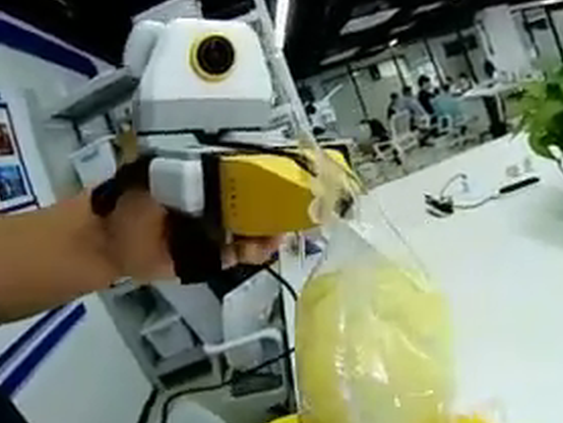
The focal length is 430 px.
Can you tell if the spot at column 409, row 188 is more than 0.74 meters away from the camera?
yes

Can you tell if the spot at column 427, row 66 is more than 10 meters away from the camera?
no

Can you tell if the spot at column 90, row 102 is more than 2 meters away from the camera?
yes

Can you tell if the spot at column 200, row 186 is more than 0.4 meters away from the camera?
no

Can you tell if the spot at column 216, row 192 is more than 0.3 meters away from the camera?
no

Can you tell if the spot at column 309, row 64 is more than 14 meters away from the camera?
no

